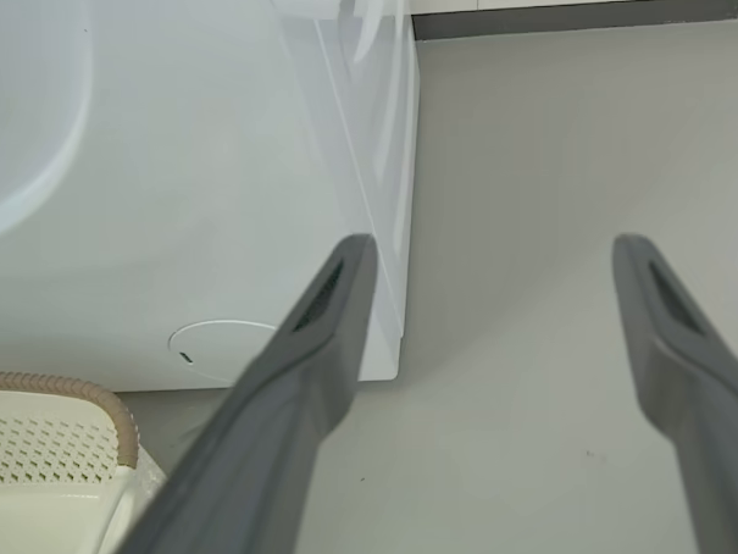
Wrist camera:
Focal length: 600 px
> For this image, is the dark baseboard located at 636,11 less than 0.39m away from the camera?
no
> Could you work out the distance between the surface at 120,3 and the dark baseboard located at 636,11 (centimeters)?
79.0cm
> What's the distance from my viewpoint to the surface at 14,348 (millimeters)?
532mm
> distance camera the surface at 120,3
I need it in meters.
0.266m
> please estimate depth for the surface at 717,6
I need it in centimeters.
78.0cm
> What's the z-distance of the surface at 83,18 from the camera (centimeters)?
27.8cm
